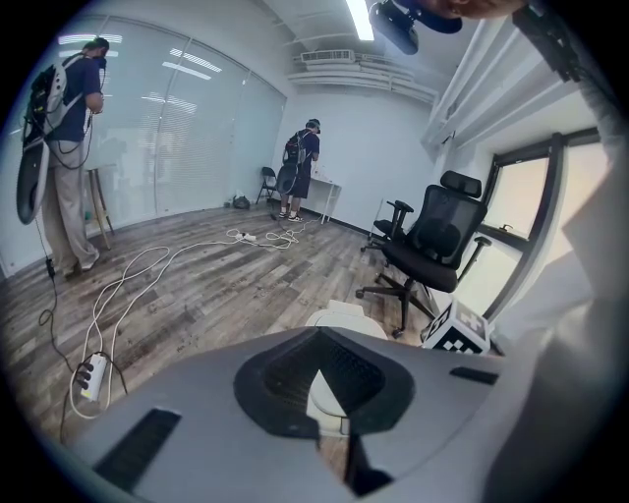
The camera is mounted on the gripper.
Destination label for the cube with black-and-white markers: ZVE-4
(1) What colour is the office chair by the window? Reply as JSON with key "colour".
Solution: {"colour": "black"}
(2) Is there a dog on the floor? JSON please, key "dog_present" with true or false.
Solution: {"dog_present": false}
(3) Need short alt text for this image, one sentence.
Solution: Fisheye view of a room with a wood-look floor, two people wearing backpacks, and cables across the floor.
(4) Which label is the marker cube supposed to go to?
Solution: The marker cube should go to ZVE-4.
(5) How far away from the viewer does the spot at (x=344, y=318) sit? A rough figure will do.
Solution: 0.4 m
